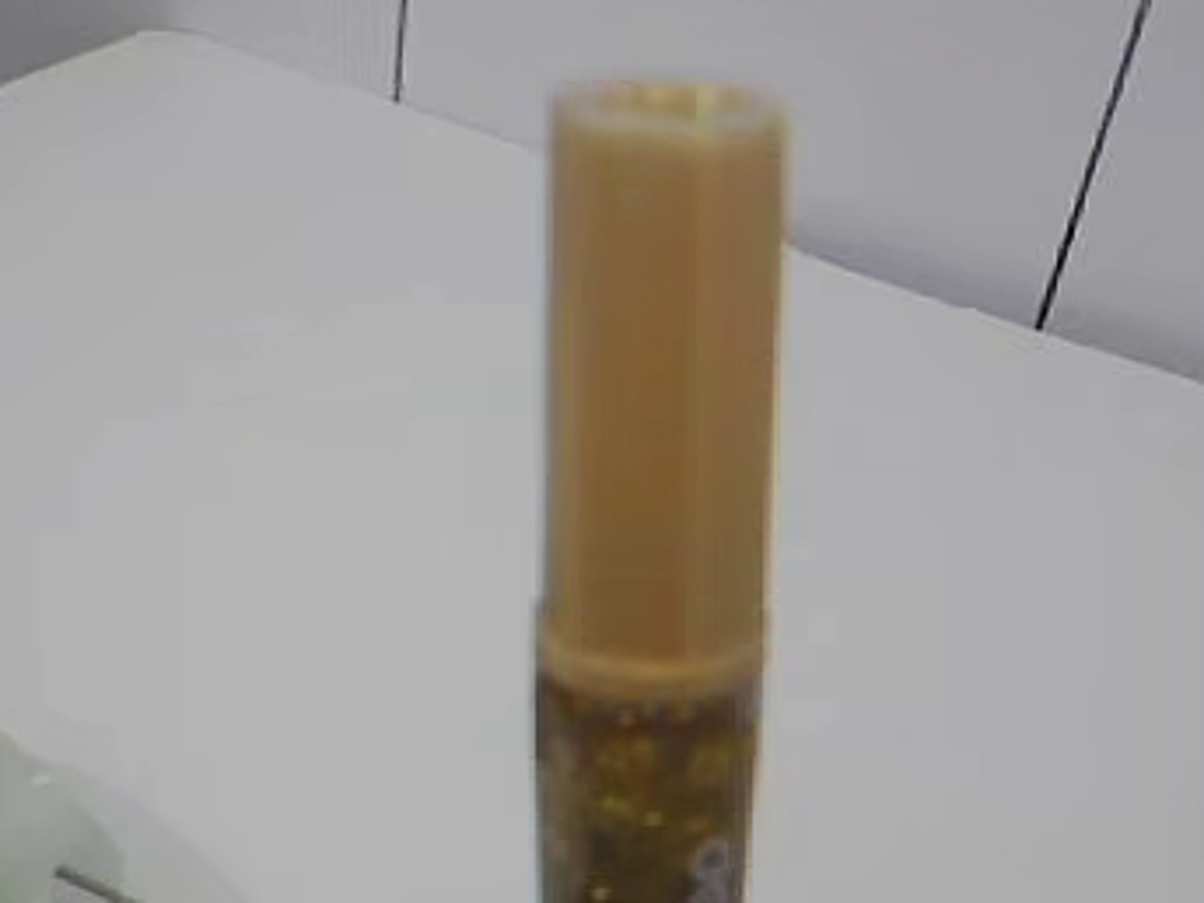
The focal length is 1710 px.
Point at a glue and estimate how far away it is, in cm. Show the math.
Position in the image: (656, 705)
Edge pixels: (537, 808), (750, 814)
Apparent span = √((750 - 537)² + (814 - 808)²) = 213 px
Physical span ≈ 1.3 cm
Distance from the camera = focal length × physical span / apparent span = 1710 × 1.3 / 213 = 10.4 cm
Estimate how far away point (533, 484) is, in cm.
70.8
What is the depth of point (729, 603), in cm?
9.8
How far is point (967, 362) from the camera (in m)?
0.851
